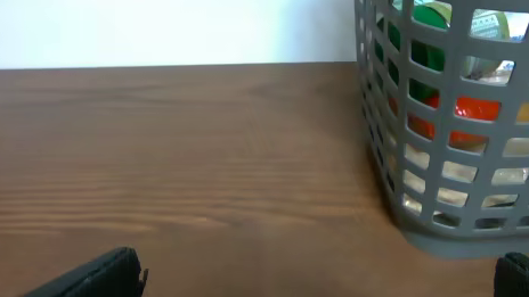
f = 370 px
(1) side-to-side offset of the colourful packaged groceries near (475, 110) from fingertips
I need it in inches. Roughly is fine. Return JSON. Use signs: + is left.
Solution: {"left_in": -3}
